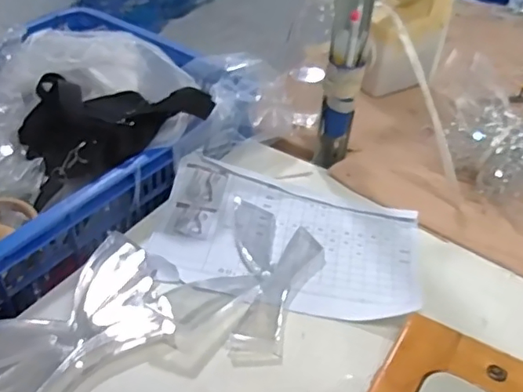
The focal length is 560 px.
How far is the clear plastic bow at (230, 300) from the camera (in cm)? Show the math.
Edge pixels: (261, 208), (187, 376)
Physical size ≈ 18.8 cm
Size in pixels = sqrt((261 - 187)^2 + (376 - 208)^2) = 184 px
Distance = focal length * physical size / size in pixels = 560 * 18.8 / 184 = 57.2 cm
